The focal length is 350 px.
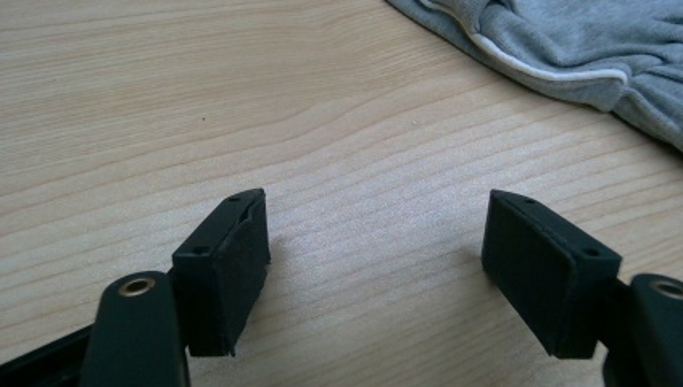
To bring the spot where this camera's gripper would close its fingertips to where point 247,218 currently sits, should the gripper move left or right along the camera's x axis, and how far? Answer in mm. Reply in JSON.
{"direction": "left", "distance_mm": 31}

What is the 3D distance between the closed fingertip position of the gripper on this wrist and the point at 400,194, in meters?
0.013

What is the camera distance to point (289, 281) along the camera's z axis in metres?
0.104

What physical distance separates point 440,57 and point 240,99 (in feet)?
0.285

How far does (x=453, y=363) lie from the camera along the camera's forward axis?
0.092 metres

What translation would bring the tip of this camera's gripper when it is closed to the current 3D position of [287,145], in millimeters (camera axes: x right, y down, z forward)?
(-29, -25, 15)

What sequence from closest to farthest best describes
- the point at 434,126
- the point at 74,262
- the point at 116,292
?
the point at 116,292 → the point at 74,262 → the point at 434,126

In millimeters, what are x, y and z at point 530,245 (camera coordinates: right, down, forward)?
(40, 11, 73)

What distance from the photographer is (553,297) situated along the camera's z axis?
0.220 ft

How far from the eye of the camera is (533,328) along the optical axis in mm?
73

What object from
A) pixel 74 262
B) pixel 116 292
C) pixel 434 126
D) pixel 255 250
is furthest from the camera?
pixel 434 126

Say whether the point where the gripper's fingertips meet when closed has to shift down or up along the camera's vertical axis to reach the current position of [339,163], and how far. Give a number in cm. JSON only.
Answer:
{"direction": "up", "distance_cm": 1.8}

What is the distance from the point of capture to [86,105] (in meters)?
0.139

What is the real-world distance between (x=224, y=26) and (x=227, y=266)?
5.39 inches

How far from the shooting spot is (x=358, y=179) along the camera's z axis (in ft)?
0.398

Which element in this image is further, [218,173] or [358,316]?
[218,173]

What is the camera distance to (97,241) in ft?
0.362

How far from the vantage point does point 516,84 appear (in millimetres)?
143

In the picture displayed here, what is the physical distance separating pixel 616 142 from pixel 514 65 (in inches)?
1.87

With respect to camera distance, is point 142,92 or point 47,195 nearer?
point 47,195

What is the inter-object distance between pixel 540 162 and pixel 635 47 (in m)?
0.069

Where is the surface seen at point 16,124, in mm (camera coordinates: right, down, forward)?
(-125, -27, 134)

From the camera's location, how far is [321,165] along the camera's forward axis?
124mm

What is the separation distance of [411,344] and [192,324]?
58mm

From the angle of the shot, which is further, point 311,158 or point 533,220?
point 311,158

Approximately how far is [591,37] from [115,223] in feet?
0.649

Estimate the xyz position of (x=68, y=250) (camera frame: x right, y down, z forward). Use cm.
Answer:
(-8.6, 1.8, 10.9)
